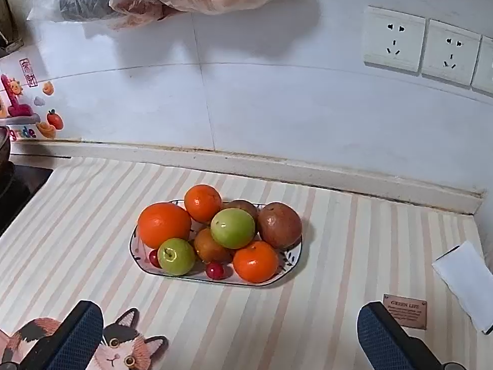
<question>Stitching this image onto the right end of a panorama, would the fruit plate at pixel (x=140, y=251) sit nearer the stitch line than the far edge?
a) yes
b) no</question>
<answer>a</answer>
<question>If you guide a person facing the camera toward the fruit plate at pixel (x=140, y=251) by clock directions, with 12 straight ahead, is it closer to 3 o'clock or 9 o'clock?
a) 3 o'clock
b) 9 o'clock</question>
<answer>a</answer>
